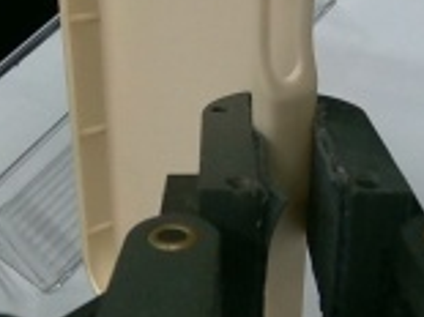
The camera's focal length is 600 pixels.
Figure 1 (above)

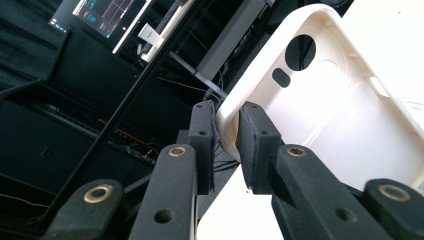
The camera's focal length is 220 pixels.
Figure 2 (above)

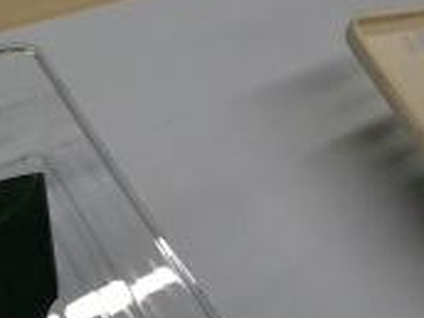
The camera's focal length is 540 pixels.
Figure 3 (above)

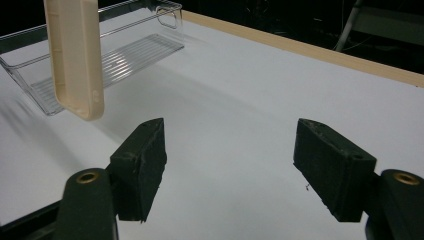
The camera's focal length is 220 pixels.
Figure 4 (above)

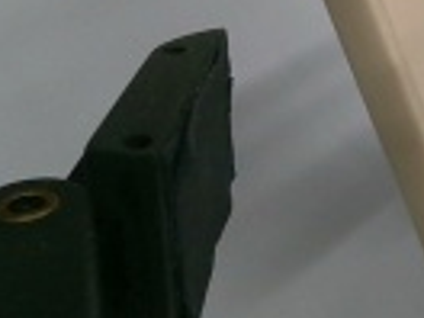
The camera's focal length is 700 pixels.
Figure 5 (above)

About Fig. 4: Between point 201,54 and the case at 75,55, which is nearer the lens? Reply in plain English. For the case at 75,55 versus point 201,54, closer to the camera is the case at 75,55.
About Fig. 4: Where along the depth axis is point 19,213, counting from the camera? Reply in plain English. Point 19,213 lies at roughly 19.1 centimetres from the camera.
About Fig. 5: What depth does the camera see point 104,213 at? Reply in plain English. From the lens, point 104,213 is about 8.2 centimetres away.
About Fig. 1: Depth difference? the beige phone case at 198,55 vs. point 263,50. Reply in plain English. Along the optical axis, the beige phone case at 198,55 lies beyond point 263,50 by 3.2 centimetres.
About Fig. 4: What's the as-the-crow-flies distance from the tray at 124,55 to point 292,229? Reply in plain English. From the tray at 124,55 to point 292,229 it is 37.1 centimetres.
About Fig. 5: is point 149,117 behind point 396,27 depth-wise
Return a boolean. False
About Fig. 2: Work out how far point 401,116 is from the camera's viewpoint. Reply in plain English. The photo places point 401,116 at a depth of 12.4 centimetres.
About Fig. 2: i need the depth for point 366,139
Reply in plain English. The camera sees point 366,139 at a depth of 13.1 centimetres.
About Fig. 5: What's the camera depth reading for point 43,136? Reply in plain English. Point 43,136 appears at a camera distance of 23.0 centimetres.
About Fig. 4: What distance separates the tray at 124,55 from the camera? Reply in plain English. In camera coordinates, the tray at 124,55 has a depth of 39.0 centimetres.
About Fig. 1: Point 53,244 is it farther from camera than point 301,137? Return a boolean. True
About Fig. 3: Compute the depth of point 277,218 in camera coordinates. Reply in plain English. The distance between the lens and point 277,218 is 29.3 centimetres.
